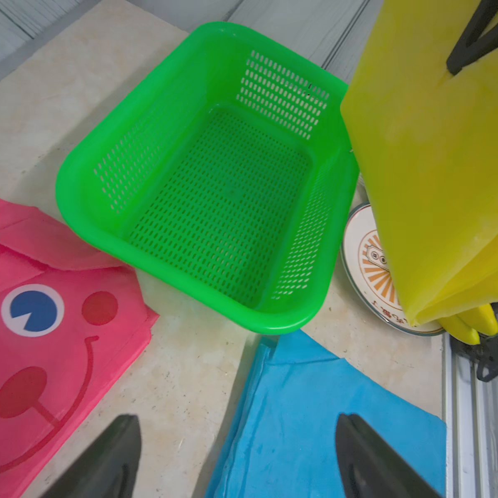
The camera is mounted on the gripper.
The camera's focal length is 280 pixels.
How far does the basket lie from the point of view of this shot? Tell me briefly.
Looks like 0.31 meters.
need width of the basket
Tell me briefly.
Probably around 0.26 meters.
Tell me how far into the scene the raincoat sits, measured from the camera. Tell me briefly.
Estimated at 0.18 meters.
